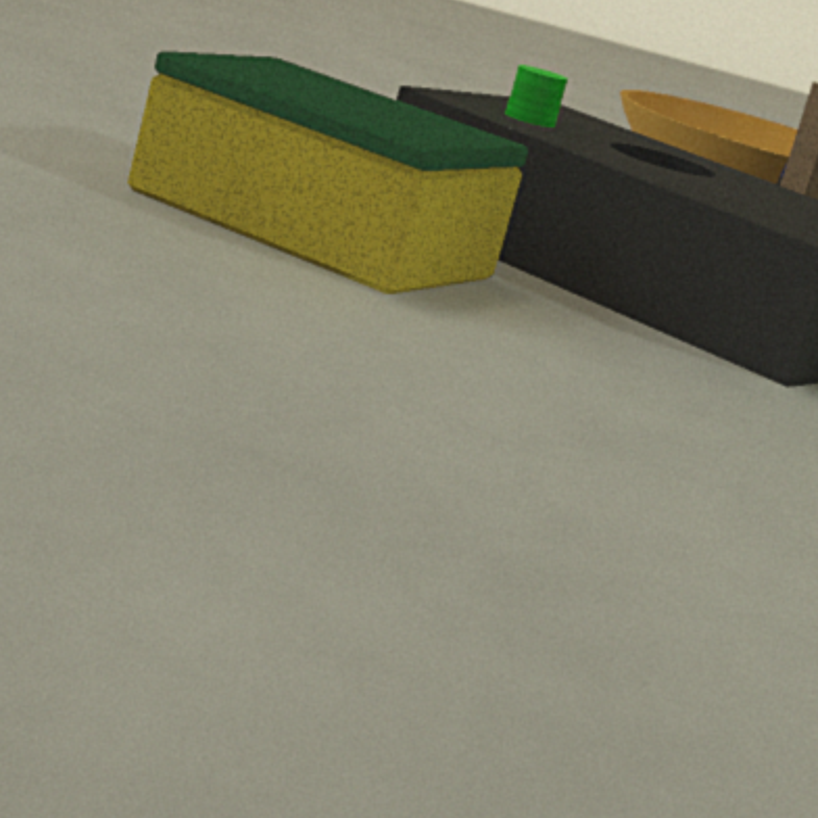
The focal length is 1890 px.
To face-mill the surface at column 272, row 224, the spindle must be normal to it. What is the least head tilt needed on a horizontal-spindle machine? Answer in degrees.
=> 0°
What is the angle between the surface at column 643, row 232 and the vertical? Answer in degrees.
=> 0°
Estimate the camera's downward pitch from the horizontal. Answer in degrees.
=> 17°
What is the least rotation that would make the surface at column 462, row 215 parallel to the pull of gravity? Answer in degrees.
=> 0°
